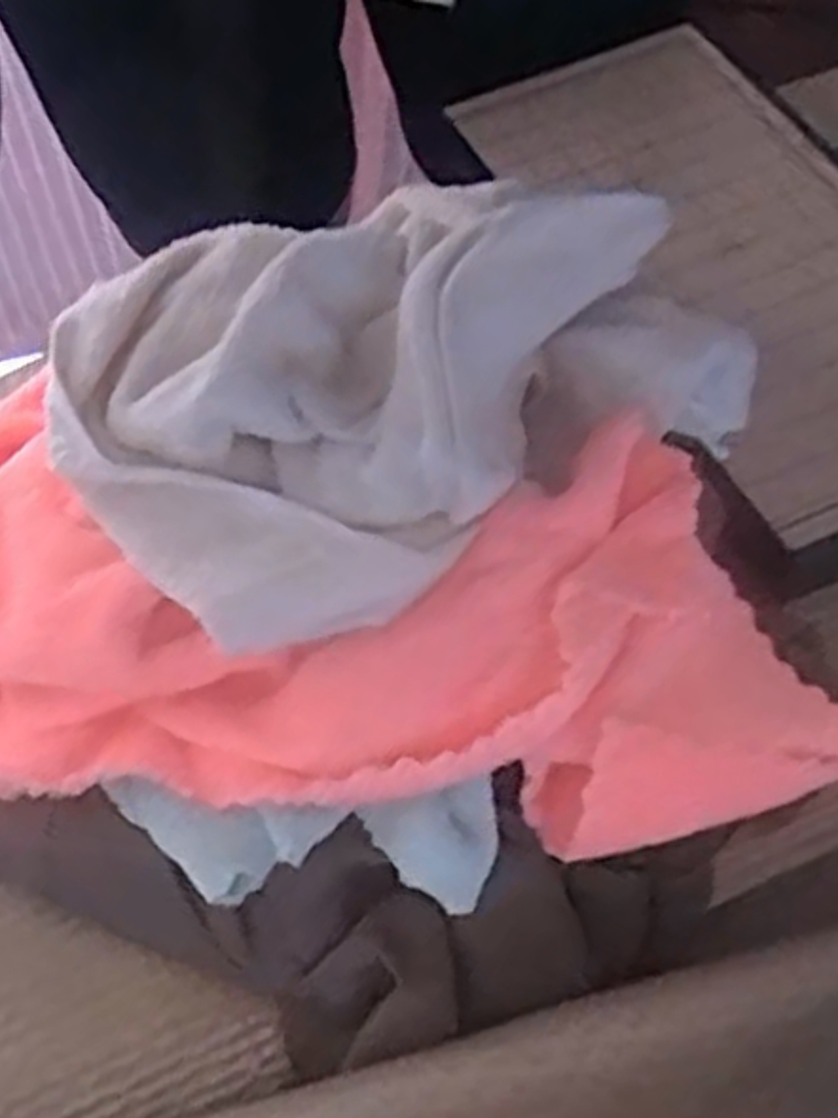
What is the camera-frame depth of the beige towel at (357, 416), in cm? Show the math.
Opposite edges: (87, 511), (672, 214)
Actual size parallel to the image plane: about 22.4 cm
Size in pixels = sqrt((672 - 87)^2 + (511 - 214)^2) = 656 px
Focal length: about 1280 px
Depth = focal length * actual size / size in pixels = 1280 * 22.4 / 656 = 43.7 cm
